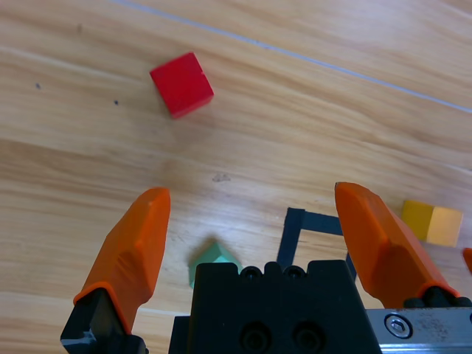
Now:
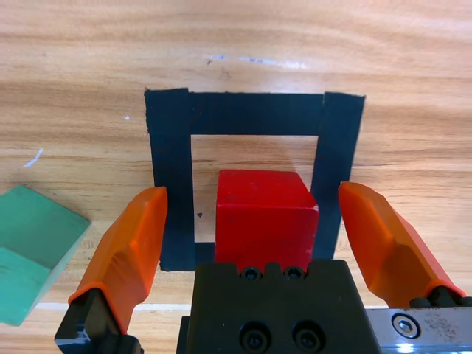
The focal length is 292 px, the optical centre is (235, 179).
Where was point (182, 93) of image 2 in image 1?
[302, 211]
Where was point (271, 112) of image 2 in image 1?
[334, 224]
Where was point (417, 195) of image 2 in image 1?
hidden
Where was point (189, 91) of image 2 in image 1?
[305, 210]
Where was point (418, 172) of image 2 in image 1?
hidden
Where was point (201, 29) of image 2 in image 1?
[316, 188]
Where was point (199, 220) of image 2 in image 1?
hidden
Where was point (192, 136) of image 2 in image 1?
[301, 230]
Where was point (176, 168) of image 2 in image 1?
[290, 243]
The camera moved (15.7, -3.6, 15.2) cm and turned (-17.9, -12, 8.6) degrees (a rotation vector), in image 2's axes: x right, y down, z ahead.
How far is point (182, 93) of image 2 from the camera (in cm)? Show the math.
In image 1: (302, 211)
Lens distortion: small
With the camera's turn undone = (302, 211) rotated by (17.9, 12, -8.6) degrees = (370, 101)
Disparity in x = 370 − 182 = 188 px
Pixels from centre = 370 − 235 = 135 px
Depth = (focal length × move right − pixels from centre × move ahead) ÷ disparity = (292 × 15.7 − 135 × 15.2) ÷ 188 = (4584.4 − 2052) ÷ 188 = 2532.4 ÷ 188 = 13.5 cm
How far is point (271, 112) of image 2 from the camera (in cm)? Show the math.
In image 1: (334, 224)
Lens distortion: small
With the camera's turn undone = (334, 224) rotated by (17.9, 12, -8.6) degrees = (409, 110)
Disparity in x = 409 − 271 = 138 px
Pixels from centre = 409 − 235 = 174 px
Depth = (focal length × move right − pixels from centre × move ahead) ÷ disparity = (292 × 15.7 − 174 × 15.2) ÷ 138 = (4584.4 − 2644.8) ÷ 138 = 1939.6 ÷ 138 = 14.1 cm
